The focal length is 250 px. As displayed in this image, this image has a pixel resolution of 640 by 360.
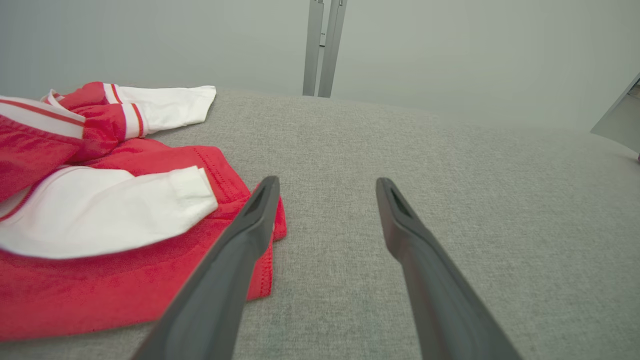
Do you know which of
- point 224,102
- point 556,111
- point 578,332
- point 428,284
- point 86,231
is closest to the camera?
point 428,284

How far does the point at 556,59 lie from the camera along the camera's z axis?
2.170ft

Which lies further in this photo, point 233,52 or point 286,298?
point 233,52

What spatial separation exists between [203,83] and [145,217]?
0.608 m

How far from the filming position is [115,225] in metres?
0.131

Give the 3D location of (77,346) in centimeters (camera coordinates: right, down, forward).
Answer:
(-12.5, 9.0, 11.7)

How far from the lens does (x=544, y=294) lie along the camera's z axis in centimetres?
16.8

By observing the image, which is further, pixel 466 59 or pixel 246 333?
pixel 466 59

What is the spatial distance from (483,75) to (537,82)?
0.617 ft

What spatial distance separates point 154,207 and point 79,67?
0.739 meters

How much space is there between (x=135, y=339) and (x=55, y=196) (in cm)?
9.8

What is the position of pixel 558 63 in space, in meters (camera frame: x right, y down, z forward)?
(0.688, -0.316, 0.669)

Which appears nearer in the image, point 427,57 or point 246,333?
point 246,333

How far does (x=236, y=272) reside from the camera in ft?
0.225

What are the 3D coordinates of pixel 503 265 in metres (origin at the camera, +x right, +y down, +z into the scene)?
(0.140, 0.071, 0.182)

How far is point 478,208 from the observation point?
8.74 inches

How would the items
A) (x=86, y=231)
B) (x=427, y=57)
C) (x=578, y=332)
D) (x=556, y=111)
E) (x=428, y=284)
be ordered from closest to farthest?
(x=428, y=284), (x=86, y=231), (x=578, y=332), (x=427, y=57), (x=556, y=111)

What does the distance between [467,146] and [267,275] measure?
0.959ft

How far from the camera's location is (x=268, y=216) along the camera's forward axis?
8.7cm

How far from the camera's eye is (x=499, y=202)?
0.234 meters

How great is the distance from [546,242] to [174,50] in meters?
0.761

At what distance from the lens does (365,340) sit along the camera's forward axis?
0.137 metres

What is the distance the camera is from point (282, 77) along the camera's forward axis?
0.651m
